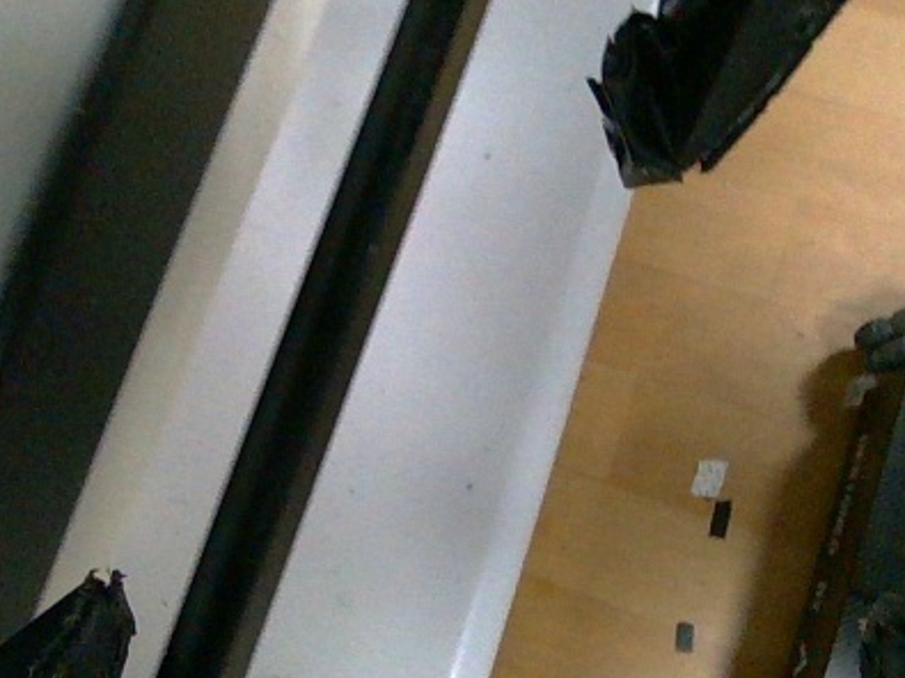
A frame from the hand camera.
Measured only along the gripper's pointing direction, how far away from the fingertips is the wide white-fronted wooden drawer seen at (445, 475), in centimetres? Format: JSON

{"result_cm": 13.6}

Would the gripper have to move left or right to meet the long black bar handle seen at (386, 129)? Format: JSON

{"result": "left"}

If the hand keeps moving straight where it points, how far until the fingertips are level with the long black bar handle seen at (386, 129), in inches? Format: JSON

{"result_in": 1.4}

